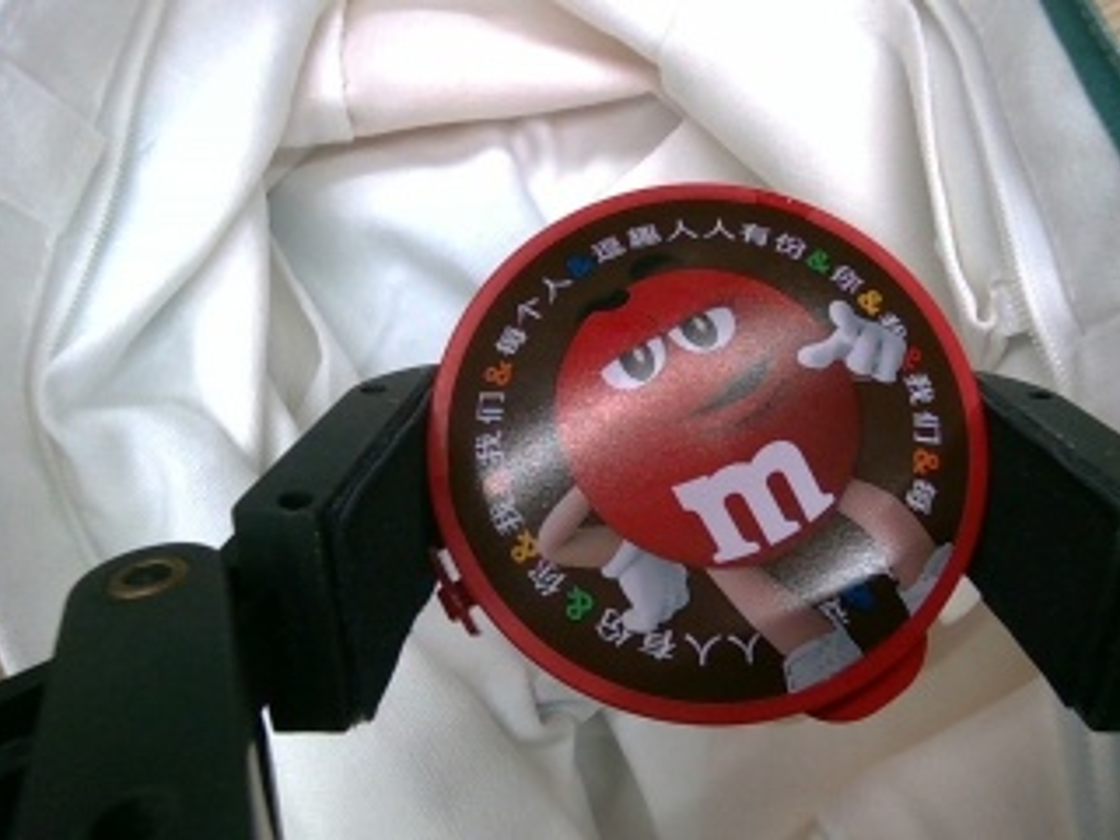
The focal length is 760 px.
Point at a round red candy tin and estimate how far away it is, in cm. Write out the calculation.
Location: (708, 453)
Edge pixels: (432, 455), (985, 455)
Apparent size = 985 − 432 = 553 px
True size ≈ 6.6 cm
Depth = focal length × true size / apparent size = 760 × 6.6 / 553 = 9.1 cm
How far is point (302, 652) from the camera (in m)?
0.07
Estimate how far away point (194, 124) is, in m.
0.18
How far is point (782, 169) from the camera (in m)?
0.20
